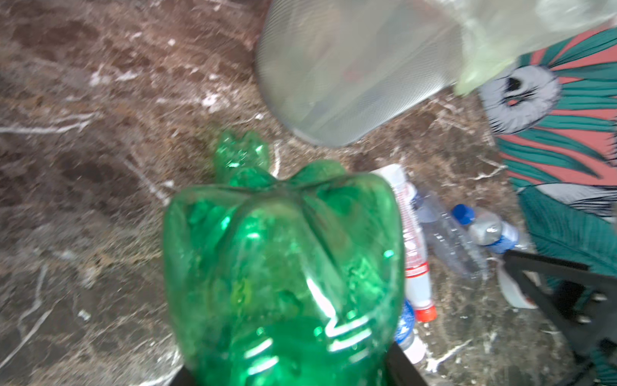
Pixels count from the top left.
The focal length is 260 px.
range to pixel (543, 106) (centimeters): 66.0
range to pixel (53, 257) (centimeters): 20.9
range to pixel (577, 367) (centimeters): 57.1
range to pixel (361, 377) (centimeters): 6.5
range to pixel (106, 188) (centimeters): 23.9
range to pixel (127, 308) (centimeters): 22.6
